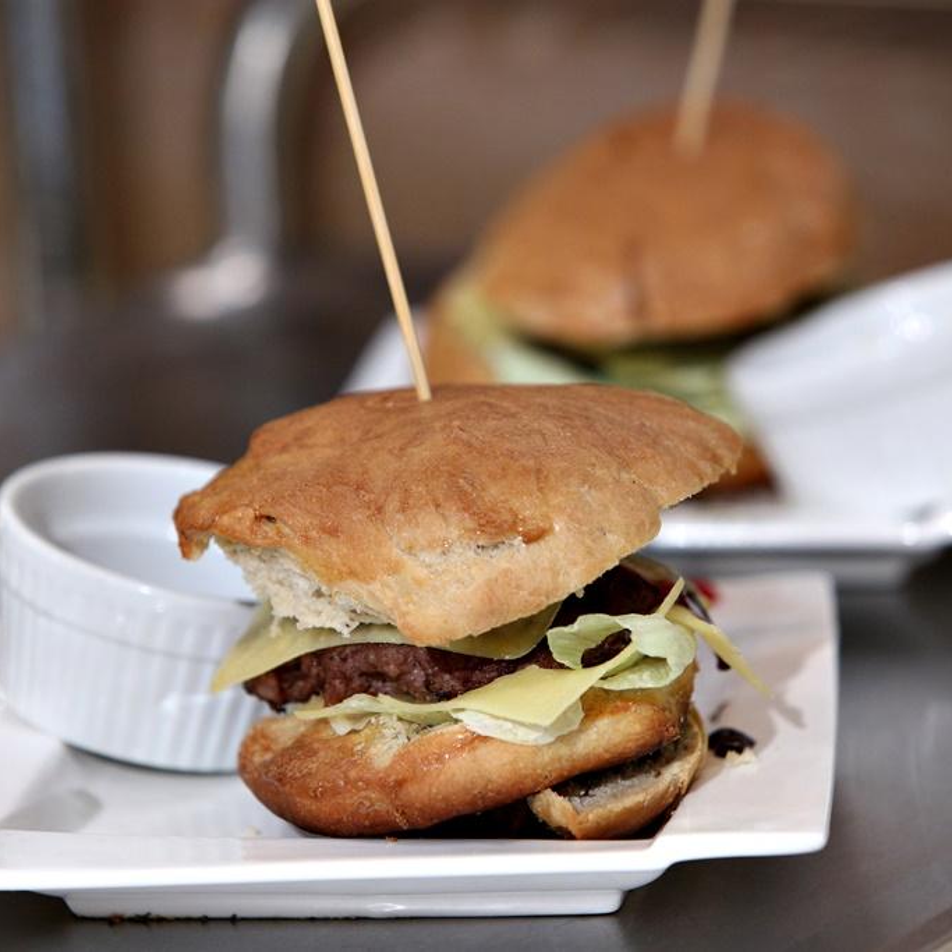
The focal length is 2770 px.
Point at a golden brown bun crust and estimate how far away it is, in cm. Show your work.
Position in the image: (462, 496)
Endpoints: (179, 523), (732, 467)
Apparent span = √((732 - 179)² + (523 - 467)²) = 556 px
Actual span ≈ 10.5 cm
Depth = focal length × actual span / apparent span = 2770 × 10.5 / 556 = 52.3 cm
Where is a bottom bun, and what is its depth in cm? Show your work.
Position in the image: (441, 764)
Endpoints: (251, 789), (680, 729)
Apparent span = √((680 - 251)² + (789 - 729)²) = 433 px
Actual span ≈ 8.2 cm
Depth = focal length × actual span / apparent span = 2770 × 8.2 / 433 = 52.5 cm
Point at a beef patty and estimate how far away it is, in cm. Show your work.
Position in the image: (459, 668)
Endpoints: (262, 699), (690, 591)
Apparent span = √((690 - 262)² + (699 - 591)²) = 441 px
Actual span ≈ 8.6 cm
Depth = focal length × actual span / apparent span = 2770 × 8.6 / 441 = 54.0 cm
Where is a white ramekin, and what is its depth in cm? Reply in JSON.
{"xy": [916, 388], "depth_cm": 74.2}
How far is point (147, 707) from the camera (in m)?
0.58
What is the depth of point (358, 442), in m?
0.55
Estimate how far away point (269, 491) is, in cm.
53.5
